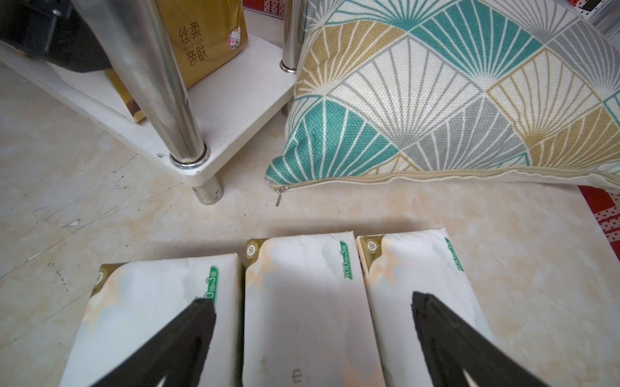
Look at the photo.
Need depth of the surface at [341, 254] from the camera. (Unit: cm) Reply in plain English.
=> In this image, the depth of the surface at [341, 254] is roughly 16.8 cm.
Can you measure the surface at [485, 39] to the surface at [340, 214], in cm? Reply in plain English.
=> The vector from the surface at [485, 39] to the surface at [340, 214] has a length of 18.8 cm.
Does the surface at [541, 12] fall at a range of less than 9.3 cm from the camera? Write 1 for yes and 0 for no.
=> 0
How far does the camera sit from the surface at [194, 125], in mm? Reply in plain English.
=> Looking through the camera, the surface at [194, 125] is about 158 mm away.
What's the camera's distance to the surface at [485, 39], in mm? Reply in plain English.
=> The surface at [485, 39] is at a depth of 167 mm.
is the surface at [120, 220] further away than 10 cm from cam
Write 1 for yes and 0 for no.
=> 1
